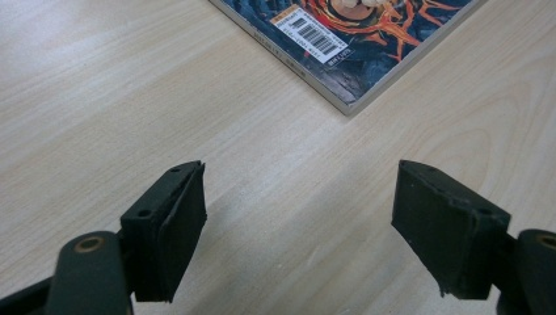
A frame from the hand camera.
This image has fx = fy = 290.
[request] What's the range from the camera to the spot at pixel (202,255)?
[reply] I'd say 4.3 in.
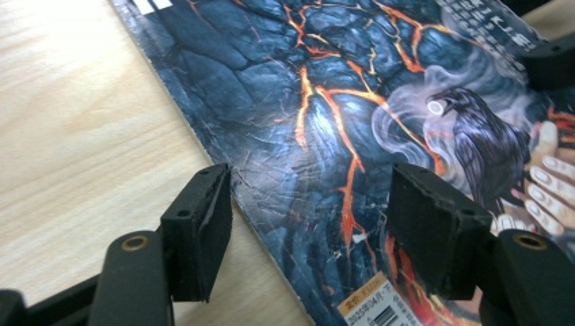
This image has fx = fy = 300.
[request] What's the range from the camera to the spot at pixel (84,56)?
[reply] I'd say 5.1 in.
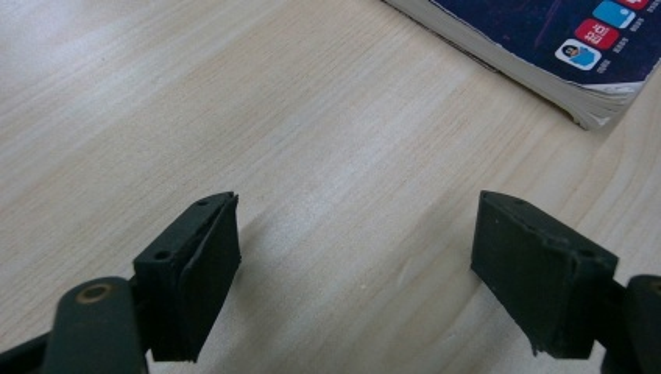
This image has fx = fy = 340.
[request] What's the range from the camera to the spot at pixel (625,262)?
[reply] I'd say 4.1 in.
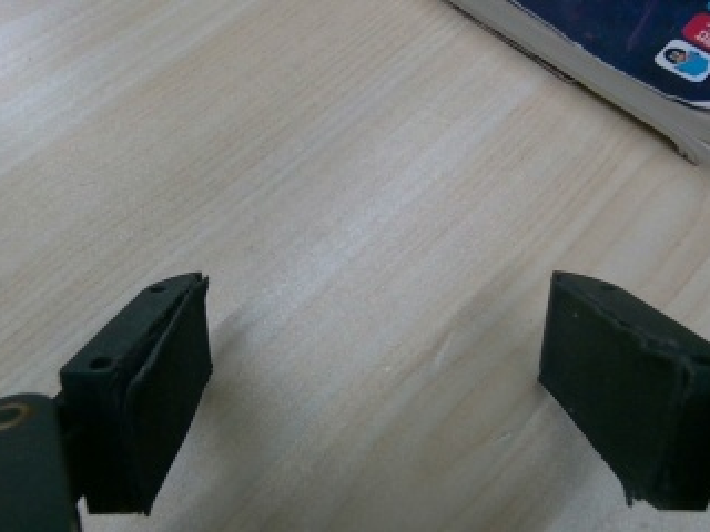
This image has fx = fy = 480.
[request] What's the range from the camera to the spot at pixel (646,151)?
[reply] I'd say 5.2 in.
